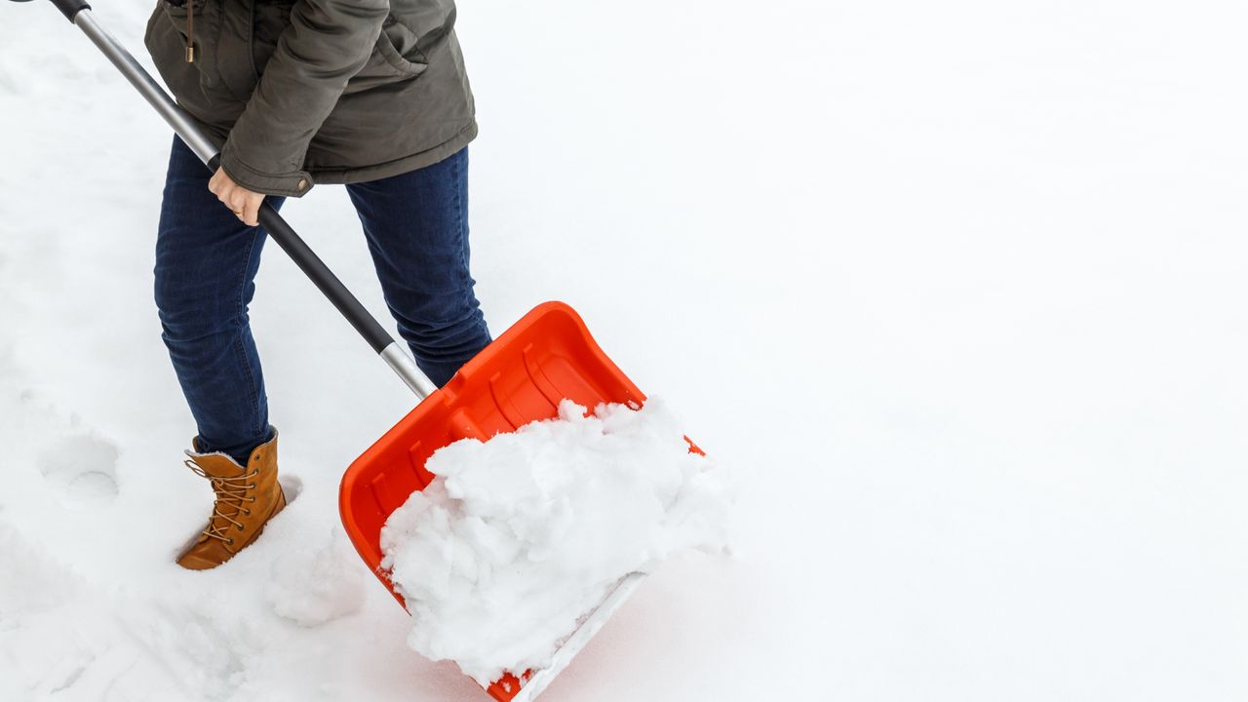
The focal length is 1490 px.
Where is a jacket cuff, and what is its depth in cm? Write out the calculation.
Position in the image: (263, 178)
Opposite edges: (221, 164), (311, 189)
Size in pixels = √((311 - 221)² + (189 - 164)²) = 93 px
Physical size ≈ 13.0 cm
Distance from the camera = focal length × physical size / size in pixels = 1490 × 13.0 / 93 = 208.3 cm
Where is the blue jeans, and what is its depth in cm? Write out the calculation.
Position in the image: (228, 288)
Opposite edges: (161, 323), (466, 248)
Size in pixels = √((466 - 161)² + (323 - 248)²) = 314 px
Physical size ≈ 48.6 cm
Distance from the camera = focal length × physical size / size in pixels = 1490 × 48.6 / 314 = 230.6 cm
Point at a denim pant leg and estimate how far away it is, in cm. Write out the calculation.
Position in the image: (210, 307)
Opposite edges: (179, 140), (235, 457)
Size in pixels = √((235 - 179)² + (457 - 140)²) = 322 px
Physical size ≈ 49.5 cm
Distance from the camera = focal length × physical size / size in pixels = 1490 × 49.5 / 322 = 229.1 cm
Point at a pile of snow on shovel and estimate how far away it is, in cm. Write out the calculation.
Position in the image: (546, 531)
Opposite edges: (409, 604), (695, 453)
Size in pixels = √((695 - 409)² + (604 - 453)²) = 323 px
Physical size ≈ 47.6 cm
Distance from the camera = focal length × physical size / size in pixels = 1490 × 47.6 / 323 = 219.6 cm
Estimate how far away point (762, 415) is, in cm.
284.9
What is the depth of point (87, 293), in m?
2.908
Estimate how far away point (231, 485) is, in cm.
245.7
